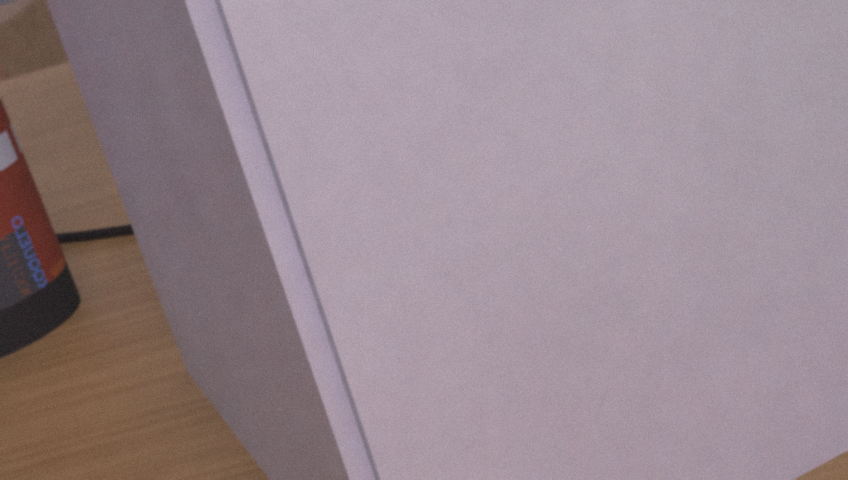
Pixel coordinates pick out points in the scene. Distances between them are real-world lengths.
How far does the spot at (802, 310) sit from the spot at (688, 37)?
They're about 57 millimetres apart.
Range to the spot at (561, 368)?
About 226 millimetres from the camera.
Which is farther from the spot the photo was taken from, the spot at (157, 391) or the spot at (688, 37)?
The spot at (157, 391) is the more distant one.
How far apart are the spot at (89, 65) and the spot at (561, 368) in real space, point to point?
About 151 millimetres.
Which one is closer to the lens, the spot at (701, 408) or the spot at (89, 65), in this image?
The closer one is the spot at (701, 408).
How far does the camera sit from the spot at (802, 310)?
Somewhere near 244 millimetres.
What distance is the spot at (478, 425) from the camera at?
The depth is 222 millimetres.
